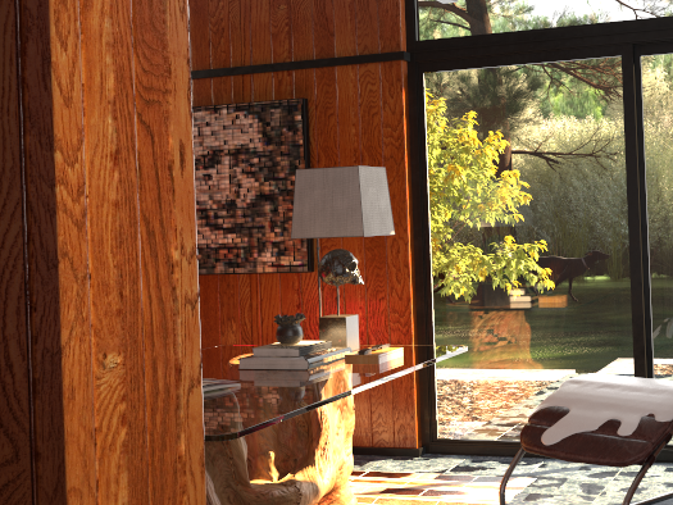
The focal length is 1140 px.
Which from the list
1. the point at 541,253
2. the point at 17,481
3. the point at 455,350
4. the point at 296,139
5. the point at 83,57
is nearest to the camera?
the point at 17,481

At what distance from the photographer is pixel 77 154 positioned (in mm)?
1535

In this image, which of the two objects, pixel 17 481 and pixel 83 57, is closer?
pixel 17 481

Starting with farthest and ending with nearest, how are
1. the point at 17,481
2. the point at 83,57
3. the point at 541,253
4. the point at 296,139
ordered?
the point at 296,139 > the point at 541,253 > the point at 83,57 > the point at 17,481

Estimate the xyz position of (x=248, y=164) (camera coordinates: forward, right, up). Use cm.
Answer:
(581, -44, 45)

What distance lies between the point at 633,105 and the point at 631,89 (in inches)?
3.1

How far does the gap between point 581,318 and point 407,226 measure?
3.12 ft

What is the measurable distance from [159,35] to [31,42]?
0.29m

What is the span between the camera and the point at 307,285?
577 cm

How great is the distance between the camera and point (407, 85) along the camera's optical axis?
556cm

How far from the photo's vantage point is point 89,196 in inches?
61.3

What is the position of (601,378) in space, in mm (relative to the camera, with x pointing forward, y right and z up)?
(4063, 958, -457)

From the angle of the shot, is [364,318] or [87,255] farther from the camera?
[364,318]

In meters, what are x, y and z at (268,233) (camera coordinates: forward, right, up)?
(5.78, -0.34, 0.10)

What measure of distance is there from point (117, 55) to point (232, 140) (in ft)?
13.9

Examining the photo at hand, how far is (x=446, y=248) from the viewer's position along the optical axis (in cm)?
553

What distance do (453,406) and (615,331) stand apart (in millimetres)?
894

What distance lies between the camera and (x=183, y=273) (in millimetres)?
1764

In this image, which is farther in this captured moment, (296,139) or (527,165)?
(296,139)

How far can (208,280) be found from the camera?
6.01m

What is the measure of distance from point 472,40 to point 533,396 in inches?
68.2

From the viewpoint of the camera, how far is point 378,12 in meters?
5.55

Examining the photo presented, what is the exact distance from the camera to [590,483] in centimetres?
480
